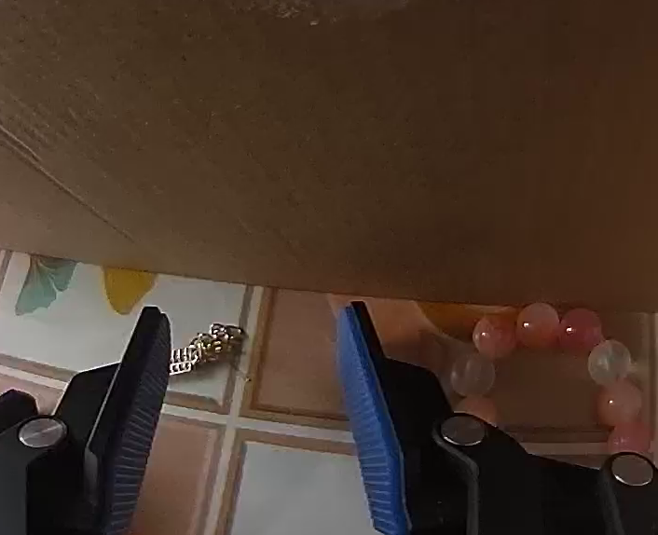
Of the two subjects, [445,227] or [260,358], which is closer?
[445,227]

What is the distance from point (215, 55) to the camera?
6.1cm

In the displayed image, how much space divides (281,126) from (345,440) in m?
0.090

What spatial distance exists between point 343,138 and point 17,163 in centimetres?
7.1

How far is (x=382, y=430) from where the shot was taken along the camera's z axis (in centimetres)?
8.7

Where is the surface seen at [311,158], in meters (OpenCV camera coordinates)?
(-0.002, -0.016, 0.082)

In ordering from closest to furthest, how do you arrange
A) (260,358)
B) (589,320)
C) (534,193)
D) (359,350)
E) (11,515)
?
(11,515) < (534,193) < (359,350) < (589,320) < (260,358)

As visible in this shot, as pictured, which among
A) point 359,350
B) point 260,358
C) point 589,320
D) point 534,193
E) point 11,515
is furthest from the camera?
point 260,358

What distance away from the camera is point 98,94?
72 mm

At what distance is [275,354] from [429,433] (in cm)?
7.0

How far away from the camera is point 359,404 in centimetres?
10.3

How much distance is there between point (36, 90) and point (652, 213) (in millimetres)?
97

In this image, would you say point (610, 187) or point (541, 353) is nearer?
point (610, 187)

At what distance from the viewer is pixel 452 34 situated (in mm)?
52

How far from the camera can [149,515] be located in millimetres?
140

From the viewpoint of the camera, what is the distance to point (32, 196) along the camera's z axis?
0.120 meters

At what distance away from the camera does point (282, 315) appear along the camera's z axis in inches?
6.09

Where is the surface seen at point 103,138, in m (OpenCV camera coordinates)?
(-0.036, -0.020, 0.085)

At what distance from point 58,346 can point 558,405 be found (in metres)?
0.143

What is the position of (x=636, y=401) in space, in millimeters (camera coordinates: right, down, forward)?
(71, 33, 117)

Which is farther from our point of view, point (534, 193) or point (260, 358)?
point (260, 358)

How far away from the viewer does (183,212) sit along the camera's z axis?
113 millimetres

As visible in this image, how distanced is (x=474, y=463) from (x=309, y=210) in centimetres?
5.1
